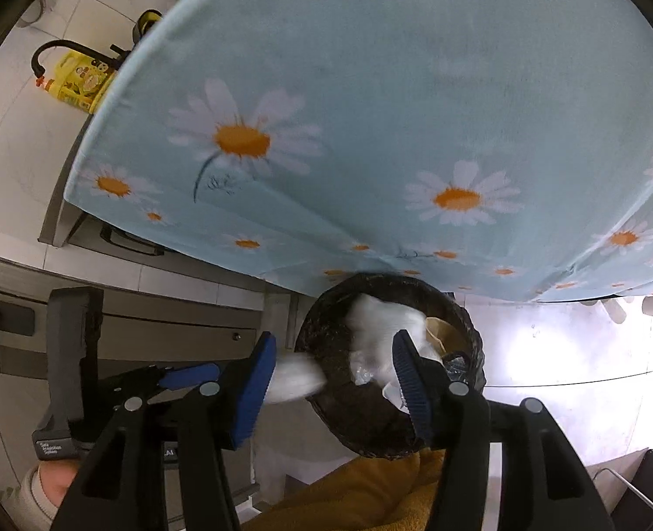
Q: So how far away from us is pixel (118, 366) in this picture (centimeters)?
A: 54.0 cm
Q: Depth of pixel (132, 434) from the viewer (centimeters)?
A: 4.9 cm
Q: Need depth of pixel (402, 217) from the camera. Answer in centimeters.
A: 12.4 cm
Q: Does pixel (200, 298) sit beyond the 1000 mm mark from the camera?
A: nope
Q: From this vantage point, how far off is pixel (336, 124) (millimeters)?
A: 68 mm
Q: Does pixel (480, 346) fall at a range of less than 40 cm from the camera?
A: yep
